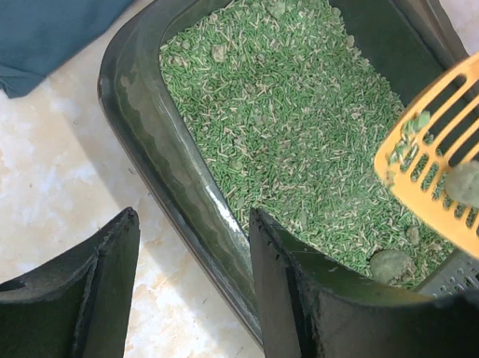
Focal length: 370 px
How far are the pincers' tips from the cloth at [24, 7] (inches)? 9.5
From the tips of the fingers, how far is it to the green litter at [290, 114] (inches)? 7.8
